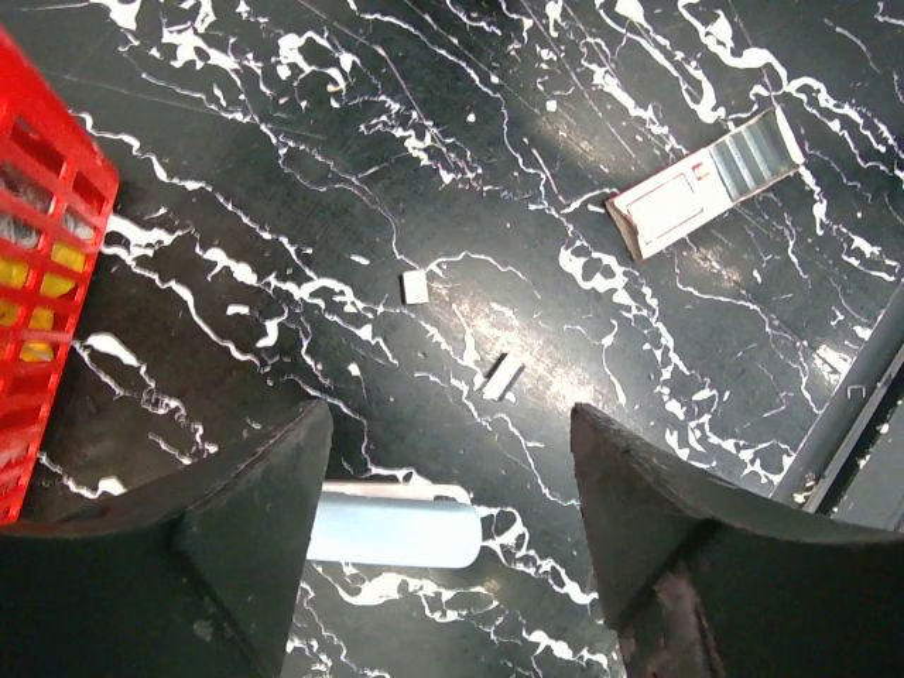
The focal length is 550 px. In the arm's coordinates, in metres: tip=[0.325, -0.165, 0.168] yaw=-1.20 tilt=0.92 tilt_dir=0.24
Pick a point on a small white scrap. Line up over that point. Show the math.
Small white scrap: at (510, 367)
Where the gripper would land: (400, 390)
Offset right in the image ≈ 0.062 m
Offset up in the image ≈ 0.013 m
Image right, in the arm's axes = (cos(yaw), sin(yaw)) = (cos(-1.20), sin(-1.20)) = (0.362, -0.932)
Image up, in the arm's axes = (-sin(yaw), cos(yaw)) = (0.932, 0.362)
Move = offset right × image right + offset up × image up = 0.062 × (0.362, -0.932) + 0.013 × (0.932, 0.362) = (0.035, -0.053) m
Target = tip + move = (0.325, -0.165) + (0.035, -0.053) = (0.360, -0.218) m
Length of the move = √(0.035² + (-0.053)²) = 0.064 m
Already lined up (within 0.02 m)? 0.064 ≥ 0.02, so no
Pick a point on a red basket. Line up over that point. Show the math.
Red basket: at (58, 180)
Where the gripper would land: (400, 390)
Offset right in the image ≈ -0.138 m
Offset up in the image ≈ 0.081 m
Image right, in the arm's axes = (cos(yaw), sin(yaw)) = (cos(-1.20), sin(-1.20)) = (0.362, -0.932)
Image up, in the arm's axes = (-sin(yaw), cos(yaw)) = (0.932, 0.362)
Move = offset right × image right + offset up × image up = -0.138 × (0.362, -0.932) + 0.081 × (0.932, 0.362) = (0.026, 0.158) m
Target = tip + move = (0.325, -0.165) + (0.026, 0.158) = (0.351, -0.007) m
Length of the move = √(0.026² + 0.158²) = 0.160 m
Already lined up (within 0.02 m)? 0.160 ≥ 0.02, so no
